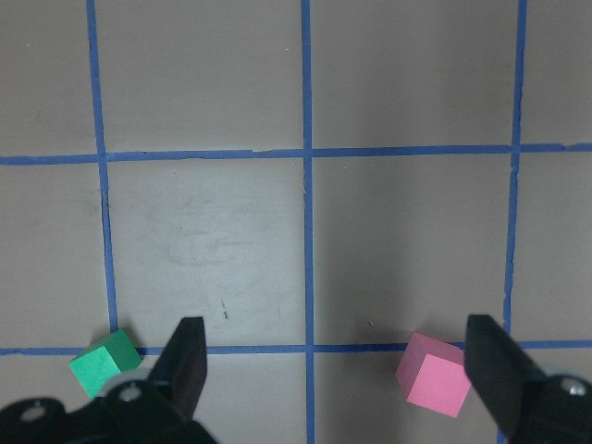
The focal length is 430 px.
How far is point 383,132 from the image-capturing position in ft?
1.62

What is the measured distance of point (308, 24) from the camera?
47.8cm

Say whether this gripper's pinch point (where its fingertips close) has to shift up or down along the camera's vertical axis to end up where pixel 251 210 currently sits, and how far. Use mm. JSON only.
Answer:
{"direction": "up", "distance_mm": 50}

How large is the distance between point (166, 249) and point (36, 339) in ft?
0.66

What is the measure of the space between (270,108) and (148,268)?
0.24 meters

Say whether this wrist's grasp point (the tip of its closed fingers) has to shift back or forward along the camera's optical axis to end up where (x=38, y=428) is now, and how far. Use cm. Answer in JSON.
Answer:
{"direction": "back", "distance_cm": 7.2}

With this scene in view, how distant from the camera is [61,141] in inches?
19.58

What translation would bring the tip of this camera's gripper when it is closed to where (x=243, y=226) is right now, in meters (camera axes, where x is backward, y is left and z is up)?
(-0.351, 0.082, 0.032)

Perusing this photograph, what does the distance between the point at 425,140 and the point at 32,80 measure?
452 mm

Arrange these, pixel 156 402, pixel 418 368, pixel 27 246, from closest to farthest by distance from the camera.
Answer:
pixel 156 402 → pixel 418 368 → pixel 27 246

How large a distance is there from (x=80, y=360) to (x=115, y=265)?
4.35 inches

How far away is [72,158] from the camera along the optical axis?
1.640ft

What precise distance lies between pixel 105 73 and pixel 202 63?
10.9 cm

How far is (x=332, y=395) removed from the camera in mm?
539

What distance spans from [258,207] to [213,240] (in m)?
0.07

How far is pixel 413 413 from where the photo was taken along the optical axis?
54.2 cm

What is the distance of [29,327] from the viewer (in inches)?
20.82

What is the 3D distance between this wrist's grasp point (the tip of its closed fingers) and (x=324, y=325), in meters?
0.38

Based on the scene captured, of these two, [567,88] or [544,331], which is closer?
[567,88]

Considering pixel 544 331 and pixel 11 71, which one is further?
pixel 544 331

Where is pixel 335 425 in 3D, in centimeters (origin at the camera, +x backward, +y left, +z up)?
(-54.5, -4.0, -25.9)

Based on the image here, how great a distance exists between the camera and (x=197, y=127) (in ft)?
1.62

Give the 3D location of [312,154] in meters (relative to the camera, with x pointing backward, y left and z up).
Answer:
(-0.498, -0.010, 0.075)

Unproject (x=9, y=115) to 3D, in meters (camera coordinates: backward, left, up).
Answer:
(-0.493, 0.336, 0.121)

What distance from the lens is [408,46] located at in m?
0.48

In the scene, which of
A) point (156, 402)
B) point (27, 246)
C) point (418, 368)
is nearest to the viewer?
point (156, 402)
